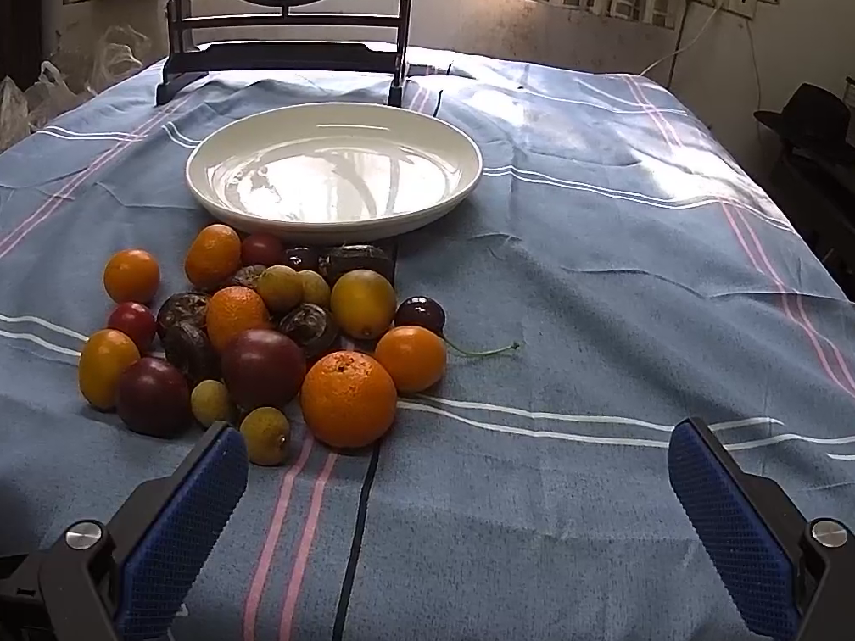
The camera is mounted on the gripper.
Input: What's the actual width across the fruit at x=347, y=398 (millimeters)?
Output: Approx. 44 mm
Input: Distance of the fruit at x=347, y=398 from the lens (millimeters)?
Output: Approx. 223 mm
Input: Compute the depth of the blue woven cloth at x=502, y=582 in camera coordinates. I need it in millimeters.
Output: Approx. 176 mm
